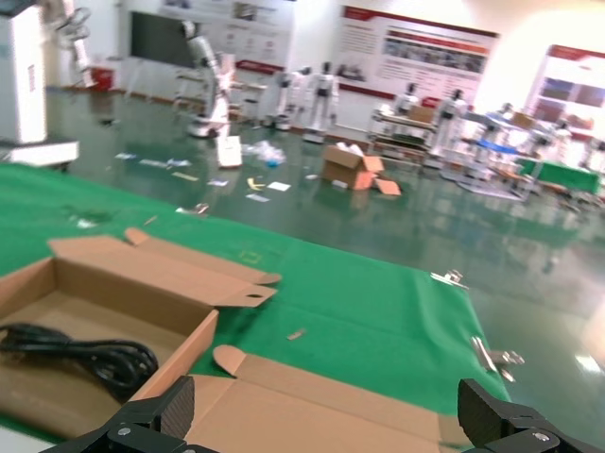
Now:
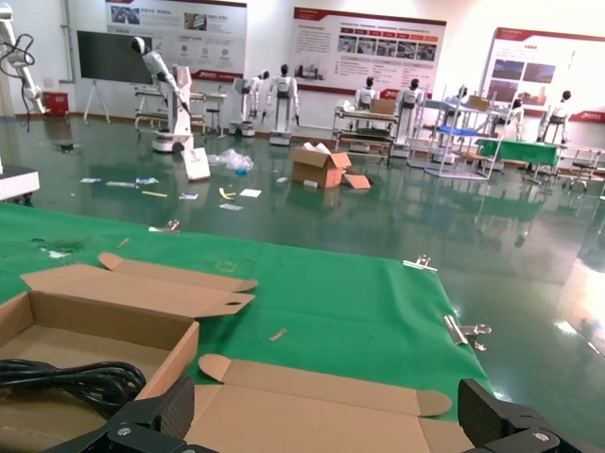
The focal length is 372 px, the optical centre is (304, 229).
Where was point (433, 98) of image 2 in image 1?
[474, 111]
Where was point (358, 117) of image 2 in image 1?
[395, 122]
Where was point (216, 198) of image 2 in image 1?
[245, 188]
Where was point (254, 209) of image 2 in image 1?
[281, 203]
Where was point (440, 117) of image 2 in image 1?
[480, 131]
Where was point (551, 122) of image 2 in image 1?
[598, 148]
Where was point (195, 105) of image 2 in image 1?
[234, 93]
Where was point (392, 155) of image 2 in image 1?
[426, 164]
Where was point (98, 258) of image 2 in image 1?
[125, 232]
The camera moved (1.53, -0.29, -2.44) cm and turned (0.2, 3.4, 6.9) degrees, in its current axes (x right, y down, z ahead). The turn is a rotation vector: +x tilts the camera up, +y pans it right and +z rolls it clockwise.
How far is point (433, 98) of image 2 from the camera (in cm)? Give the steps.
Same point in image 1: (474, 111)
Lens distortion: small
With the camera's turn undone = (474, 111) rotated by (-0.2, -3.4, -6.9) degrees = (433, 97)
Disparity in y = 97 - 98 = -1 px, too small to triangulate
Depth ≈ 603.1 cm
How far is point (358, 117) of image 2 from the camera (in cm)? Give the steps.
Same point in image 1: (395, 122)
Lens distortion: small
With the camera's turn undone = (395, 122) rotated by (-0.2, -3.4, -6.9) degrees = (359, 116)
Disparity in x = 359 - 358 = 1 px, too small to triangulate
Depth ≈ 599.7 cm
